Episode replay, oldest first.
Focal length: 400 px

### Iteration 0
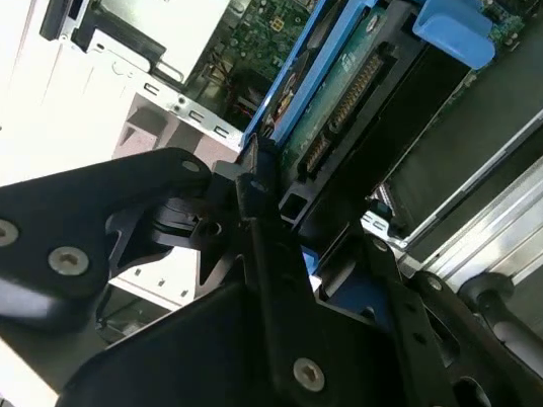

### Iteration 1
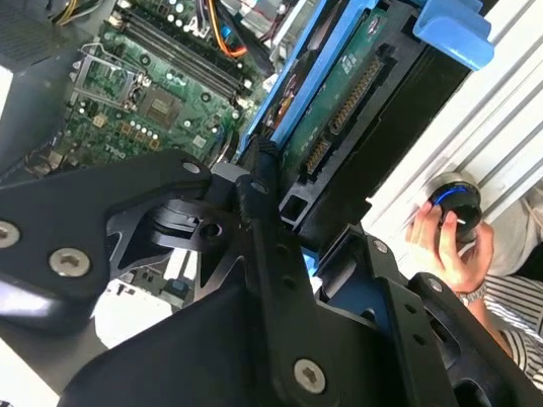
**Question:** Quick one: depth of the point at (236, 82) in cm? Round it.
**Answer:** 43 cm, roughly.

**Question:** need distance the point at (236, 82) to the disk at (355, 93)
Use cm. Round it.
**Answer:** It comes to 33 cm.

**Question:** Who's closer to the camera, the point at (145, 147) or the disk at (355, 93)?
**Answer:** The disk at (355, 93) is closest.

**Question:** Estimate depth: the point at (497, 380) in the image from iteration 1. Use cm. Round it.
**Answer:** It's 9 cm away.

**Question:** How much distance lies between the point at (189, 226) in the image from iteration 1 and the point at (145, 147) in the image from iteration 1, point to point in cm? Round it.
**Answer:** Estimated: 41 cm.

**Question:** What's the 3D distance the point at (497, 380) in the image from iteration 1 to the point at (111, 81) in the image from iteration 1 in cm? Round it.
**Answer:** Best guess: 46 cm.

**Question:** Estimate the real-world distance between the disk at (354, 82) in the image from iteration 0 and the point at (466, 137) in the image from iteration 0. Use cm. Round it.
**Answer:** The distance is about 31 cm.

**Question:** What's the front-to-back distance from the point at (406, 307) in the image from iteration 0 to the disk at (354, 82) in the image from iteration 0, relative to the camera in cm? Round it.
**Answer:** by 2 cm

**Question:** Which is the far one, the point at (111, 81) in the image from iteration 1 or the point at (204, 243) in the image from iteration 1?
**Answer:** I think the point at (111, 81) in the image from iteration 1.

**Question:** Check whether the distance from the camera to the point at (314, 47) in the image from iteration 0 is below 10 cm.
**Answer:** nope

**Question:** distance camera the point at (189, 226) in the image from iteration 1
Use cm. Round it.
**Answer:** Somewhere near 11 cm.

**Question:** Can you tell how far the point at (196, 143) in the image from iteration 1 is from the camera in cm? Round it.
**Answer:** Around 48 cm.

